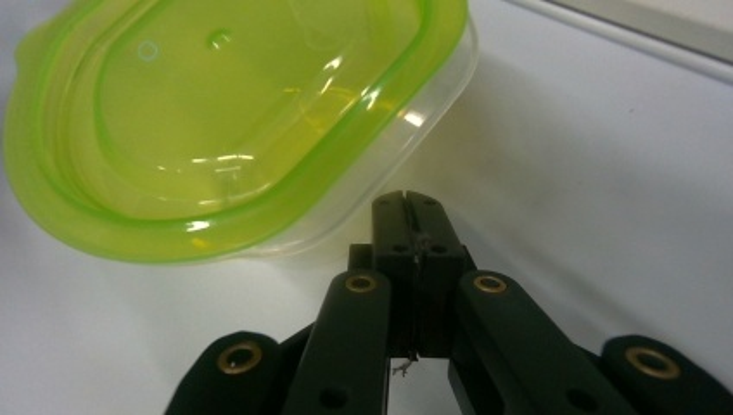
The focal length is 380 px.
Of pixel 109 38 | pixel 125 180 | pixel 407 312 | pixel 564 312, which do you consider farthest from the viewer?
pixel 109 38

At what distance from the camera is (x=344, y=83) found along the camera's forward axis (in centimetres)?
13.9

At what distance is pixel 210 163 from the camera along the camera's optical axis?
139 mm

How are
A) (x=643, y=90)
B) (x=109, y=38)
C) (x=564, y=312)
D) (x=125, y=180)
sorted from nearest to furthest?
1. (x=564, y=312)
2. (x=643, y=90)
3. (x=125, y=180)
4. (x=109, y=38)

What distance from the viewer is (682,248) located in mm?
98

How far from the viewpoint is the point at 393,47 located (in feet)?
0.458

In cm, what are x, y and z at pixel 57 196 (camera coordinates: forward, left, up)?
(14.9, 12.3, 0.4)

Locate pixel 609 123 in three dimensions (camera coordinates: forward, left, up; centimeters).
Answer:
(11.7, -7.6, 2.6)

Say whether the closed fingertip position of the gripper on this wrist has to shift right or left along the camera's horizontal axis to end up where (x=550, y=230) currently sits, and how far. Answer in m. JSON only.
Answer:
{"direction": "right", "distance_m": 0.044}

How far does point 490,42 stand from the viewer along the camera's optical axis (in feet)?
0.460

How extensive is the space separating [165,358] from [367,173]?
3.46 inches

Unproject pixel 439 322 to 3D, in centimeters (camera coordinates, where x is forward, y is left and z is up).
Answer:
(7.7, -1.5, -2.4)

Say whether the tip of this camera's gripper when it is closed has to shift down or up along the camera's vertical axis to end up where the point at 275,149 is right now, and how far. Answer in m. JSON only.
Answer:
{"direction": "up", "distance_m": 0.027}

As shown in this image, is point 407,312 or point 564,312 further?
point 564,312

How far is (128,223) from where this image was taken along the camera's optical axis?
130mm

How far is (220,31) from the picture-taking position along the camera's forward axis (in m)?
0.175

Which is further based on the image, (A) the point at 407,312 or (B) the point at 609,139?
(B) the point at 609,139

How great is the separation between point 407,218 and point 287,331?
0.050m

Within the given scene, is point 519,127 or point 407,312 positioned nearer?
point 407,312

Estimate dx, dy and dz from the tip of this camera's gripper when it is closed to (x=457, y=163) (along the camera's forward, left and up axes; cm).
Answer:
(1.1, -2.1, 2.1)

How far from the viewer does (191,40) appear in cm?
17.8

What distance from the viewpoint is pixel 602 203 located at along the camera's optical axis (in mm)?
107

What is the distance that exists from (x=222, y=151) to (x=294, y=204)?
51 millimetres

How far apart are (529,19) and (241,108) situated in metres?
0.117

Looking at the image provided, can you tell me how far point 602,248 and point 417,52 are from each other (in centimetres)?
8.2

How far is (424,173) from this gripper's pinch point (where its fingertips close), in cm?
2.4

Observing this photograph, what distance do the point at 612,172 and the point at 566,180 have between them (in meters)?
0.013
